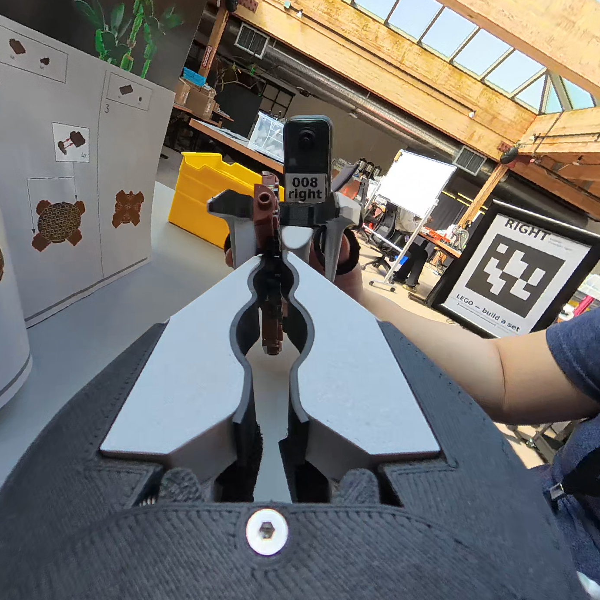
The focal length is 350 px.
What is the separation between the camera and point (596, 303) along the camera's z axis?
10.817 ft

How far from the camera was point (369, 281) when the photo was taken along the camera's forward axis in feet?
13.809

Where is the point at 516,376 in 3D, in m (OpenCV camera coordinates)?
(0.238, 0.084, 0.410)

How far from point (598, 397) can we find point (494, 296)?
568 millimetres

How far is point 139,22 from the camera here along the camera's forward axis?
24.6 cm

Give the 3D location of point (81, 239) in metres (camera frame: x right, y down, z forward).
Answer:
(-0.171, -0.047, 0.260)

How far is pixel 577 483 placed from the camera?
0.308 m

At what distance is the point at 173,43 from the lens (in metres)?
0.291

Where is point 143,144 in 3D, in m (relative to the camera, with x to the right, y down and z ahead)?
(-0.147, -0.146, 0.313)

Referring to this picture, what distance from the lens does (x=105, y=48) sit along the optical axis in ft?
0.757

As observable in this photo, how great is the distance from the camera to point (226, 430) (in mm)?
69

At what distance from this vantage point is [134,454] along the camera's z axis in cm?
6.3

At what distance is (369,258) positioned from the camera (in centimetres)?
503.2

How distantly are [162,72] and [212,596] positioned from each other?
0.365m
